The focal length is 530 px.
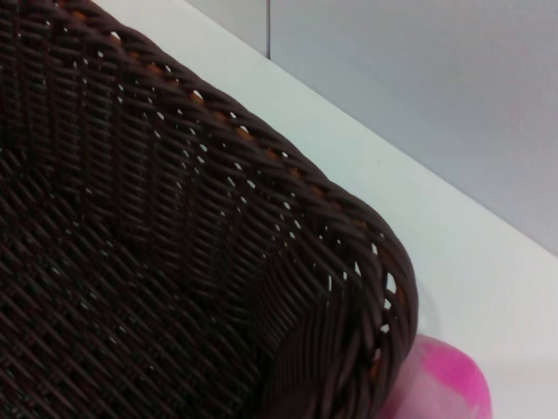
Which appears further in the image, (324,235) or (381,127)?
(381,127)

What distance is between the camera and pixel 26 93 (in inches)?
9.60

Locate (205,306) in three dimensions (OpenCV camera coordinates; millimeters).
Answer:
(-36, 43, 237)

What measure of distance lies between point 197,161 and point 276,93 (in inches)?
5.32

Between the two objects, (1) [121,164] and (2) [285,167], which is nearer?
(2) [285,167]

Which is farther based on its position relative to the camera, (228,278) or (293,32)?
(293,32)

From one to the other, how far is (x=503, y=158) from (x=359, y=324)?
0.147 m

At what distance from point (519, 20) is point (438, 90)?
55 mm

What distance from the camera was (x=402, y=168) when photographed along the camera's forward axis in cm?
29.6

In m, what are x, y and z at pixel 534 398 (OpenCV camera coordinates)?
(0.110, 0.083, 0.234)

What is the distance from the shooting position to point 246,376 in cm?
22.1

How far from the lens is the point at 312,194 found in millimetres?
173

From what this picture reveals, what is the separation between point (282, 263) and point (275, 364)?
4.6 cm

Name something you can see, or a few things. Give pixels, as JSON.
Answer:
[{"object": "peach", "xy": [439, 385]}]

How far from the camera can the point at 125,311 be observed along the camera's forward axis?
0.760ft

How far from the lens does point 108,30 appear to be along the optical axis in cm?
20.6

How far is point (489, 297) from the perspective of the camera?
0.259m

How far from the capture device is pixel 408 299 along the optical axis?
15.1 centimetres
